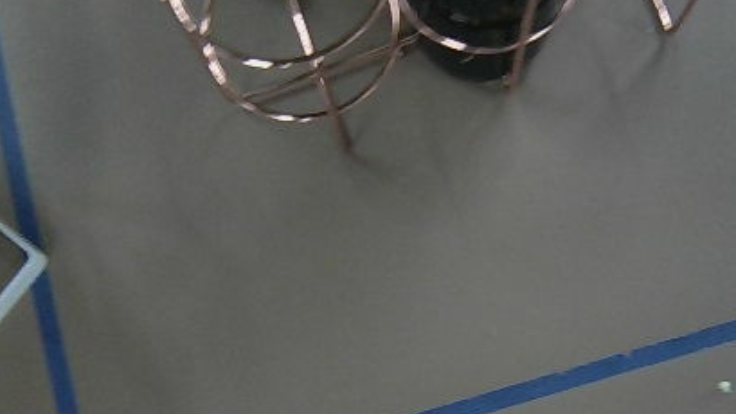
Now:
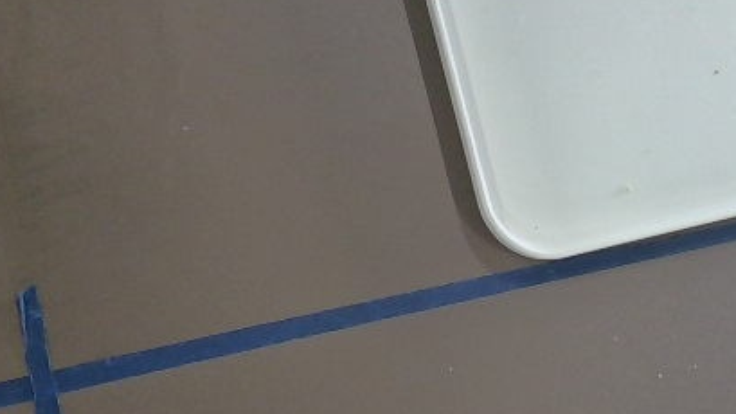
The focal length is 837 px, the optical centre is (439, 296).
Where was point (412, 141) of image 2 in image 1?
out of view
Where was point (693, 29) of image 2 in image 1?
out of view
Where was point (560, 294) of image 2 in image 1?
out of view
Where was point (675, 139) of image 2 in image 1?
out of view
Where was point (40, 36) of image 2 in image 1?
out of view
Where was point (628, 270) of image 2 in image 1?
out of view
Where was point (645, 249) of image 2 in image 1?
out of view
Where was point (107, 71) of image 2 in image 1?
out of view
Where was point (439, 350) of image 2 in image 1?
out of view
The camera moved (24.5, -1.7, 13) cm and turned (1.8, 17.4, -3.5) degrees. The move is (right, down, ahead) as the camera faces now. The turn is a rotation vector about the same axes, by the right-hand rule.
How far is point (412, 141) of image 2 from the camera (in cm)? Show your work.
Match in image 1: out of view, so can't triangulate
Depth by eye ≈ 39.9 cm
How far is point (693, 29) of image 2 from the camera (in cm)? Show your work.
Match in image 1: out of view, so can't triangulate
Depth by eye ≈ 46.0 cm
